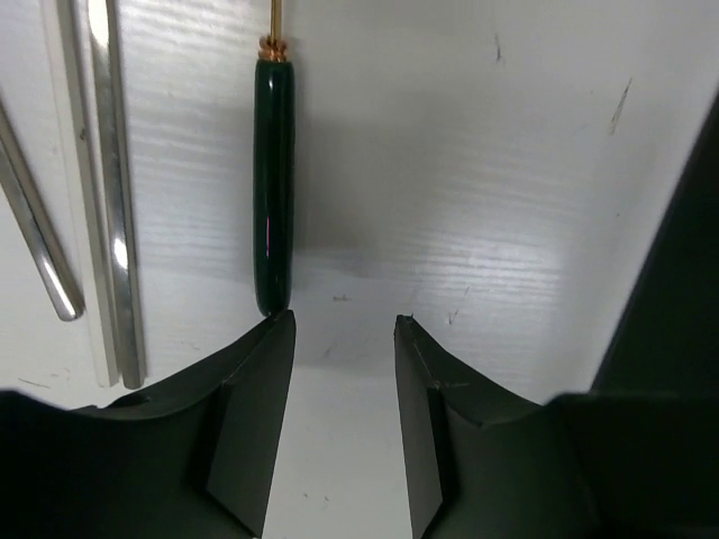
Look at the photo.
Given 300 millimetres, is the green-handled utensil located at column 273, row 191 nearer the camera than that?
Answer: Yep.
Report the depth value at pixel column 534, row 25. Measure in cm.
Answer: 12.4 centimetres.
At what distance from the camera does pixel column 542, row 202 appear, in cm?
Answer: 15.4 centimetres.
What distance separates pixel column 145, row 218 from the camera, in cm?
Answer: 14.2 centimetres.
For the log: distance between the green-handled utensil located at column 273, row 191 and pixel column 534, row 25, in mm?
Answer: 89 millimetres.
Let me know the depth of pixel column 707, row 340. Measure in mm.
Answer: 150 millimetres.
